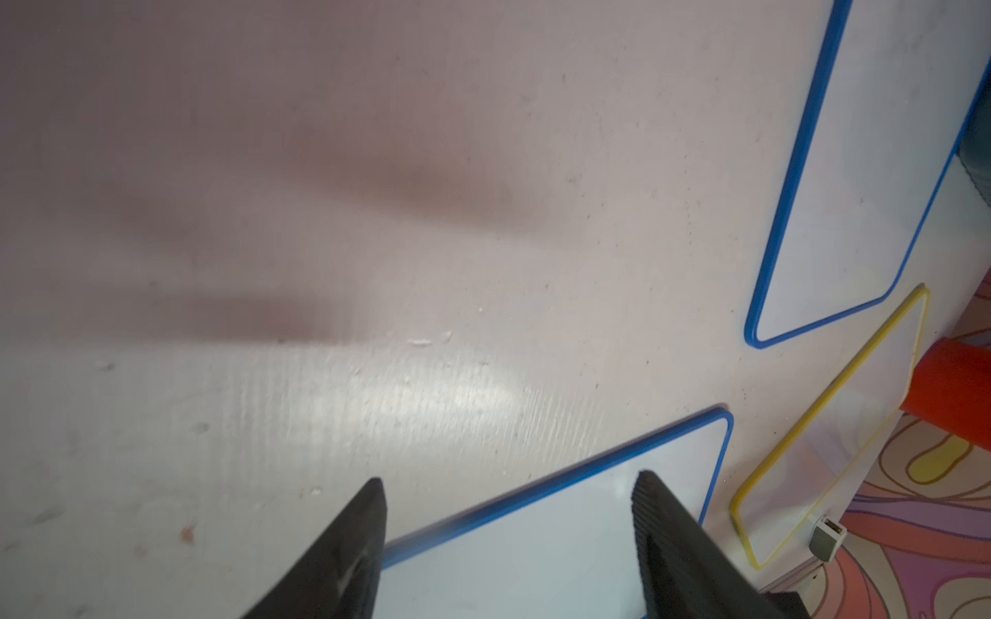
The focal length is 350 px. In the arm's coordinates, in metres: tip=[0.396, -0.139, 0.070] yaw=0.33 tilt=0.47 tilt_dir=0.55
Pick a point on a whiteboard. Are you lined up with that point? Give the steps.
Whiteboard: pixel (903, 56)
Going straight down, the gripper lands at: (437, 389)
Gap right in the picture: about 0.291 m
Gap up in the picture: about 0.134 m
Picture right, in the arm's axes = (cos(yaw), sin(yaw)) = (cos(0.33), sin(0.33)) = (0.946, 0.324)
Picture up, in the arm's axes = (-sin(yaw), cos(yaw)) = (-0.324, 0.946)
Move = gap right * picture right + gap up * picture up = 0.291 * (0.946, 0.324) + 0.134 * (-0.324, 0.946) = (0.232, 0.221) m
Goal = tip + move = (0.396, -0.139) + (0.232, 0.221) = (0.628, 0.082) m
Distance to move = sqrt(0.232^2 + 0.221^2) = 0.320 m
Lined up (within 0.02 m)? 0.320 >= 0.02, so no
